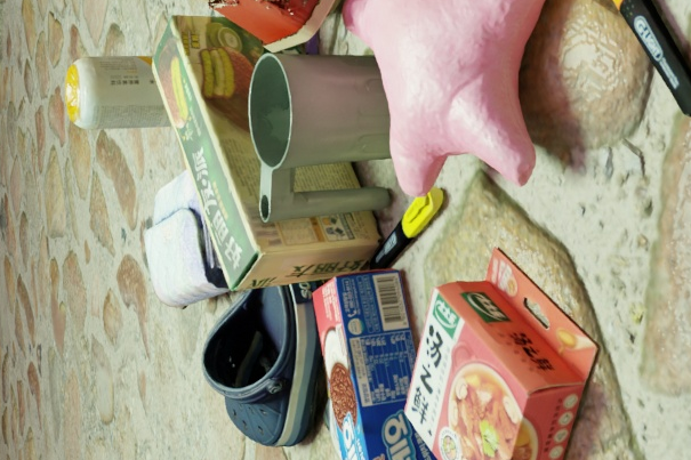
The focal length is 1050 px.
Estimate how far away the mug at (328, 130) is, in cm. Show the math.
Edge pixels: (319, 55), (319, 216)
True size parallel to the image plane ≈ 11.9 cm
Apparent size = 216 − 55 = 161 px
Distance from the camera = focal length × true size / apparent size = 1050 × 11.9 / 161 = 77.6 cm
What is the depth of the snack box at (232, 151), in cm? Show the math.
Edge pixels: (219, 16), (310, 282)
True size parallel to the image plane ≈ 23.0 cm
Apparent size = √((310 − 219)² + (282 − 16)²) = 281 px
Distance from the camera = focal length × true size / apparent size = 1050 × 23.0 / 281 = 85.9 cm
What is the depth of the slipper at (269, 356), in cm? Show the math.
Edge pixels: (264, 287), (264, 446)
True size parallel to the image plane ≈ 14.0 cm
Apparent size = 446 − 287 = 159 px
Distance from the camera = focal length × true size / apparent size = 1050 × 14.0 / 159 = 92.5 cm
